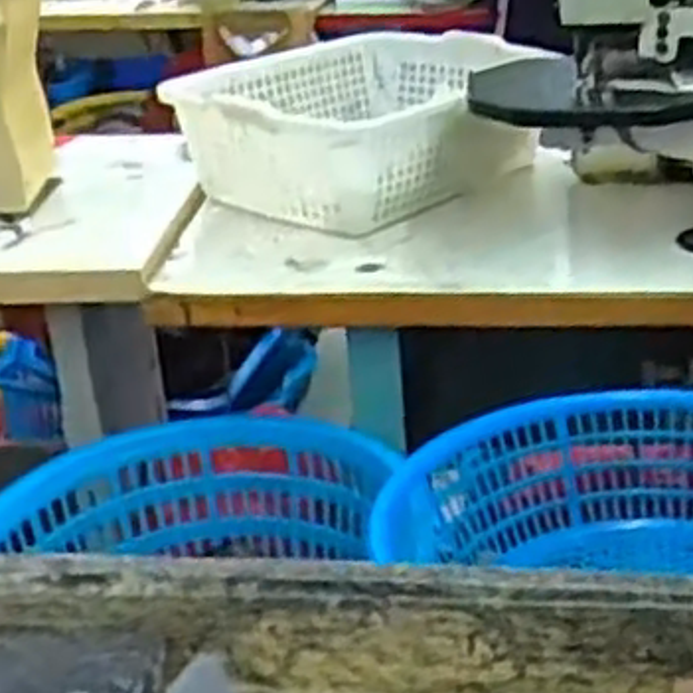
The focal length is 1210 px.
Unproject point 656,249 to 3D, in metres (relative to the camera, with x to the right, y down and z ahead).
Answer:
(0.348, -0.109, 1.338)

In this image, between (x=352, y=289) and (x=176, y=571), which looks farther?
(x=352, y=289)

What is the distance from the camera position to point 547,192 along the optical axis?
1.519m

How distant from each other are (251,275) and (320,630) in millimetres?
705

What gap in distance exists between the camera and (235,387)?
1870mm

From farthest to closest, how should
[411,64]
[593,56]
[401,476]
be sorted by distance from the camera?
1. [411,64]
2. [593,56]
3. [401,476]

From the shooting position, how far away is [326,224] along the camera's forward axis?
1.437 meters

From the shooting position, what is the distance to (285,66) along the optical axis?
5.465ft

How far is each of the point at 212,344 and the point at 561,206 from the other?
1.941ft

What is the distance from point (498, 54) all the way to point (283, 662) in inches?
44.58

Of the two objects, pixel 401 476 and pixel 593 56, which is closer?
pixel 401 476

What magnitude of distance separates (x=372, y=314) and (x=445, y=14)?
1.512 metres

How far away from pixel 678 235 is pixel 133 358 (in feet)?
2.527

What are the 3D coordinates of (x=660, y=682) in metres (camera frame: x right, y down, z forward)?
(0.177, 0.190, 0.672)

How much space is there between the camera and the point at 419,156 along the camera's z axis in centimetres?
144.2

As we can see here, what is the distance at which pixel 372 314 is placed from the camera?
133.4 centimetres

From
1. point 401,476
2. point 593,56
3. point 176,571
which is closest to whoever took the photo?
point 176,571

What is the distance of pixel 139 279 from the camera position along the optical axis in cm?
132.3

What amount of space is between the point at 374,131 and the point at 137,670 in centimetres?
82.7

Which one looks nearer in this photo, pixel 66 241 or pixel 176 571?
pixel 176 571

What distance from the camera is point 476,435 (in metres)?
1.224

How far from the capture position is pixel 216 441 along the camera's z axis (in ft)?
4.692

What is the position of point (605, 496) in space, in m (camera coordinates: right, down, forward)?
(0.272, 0.158, 1.258)
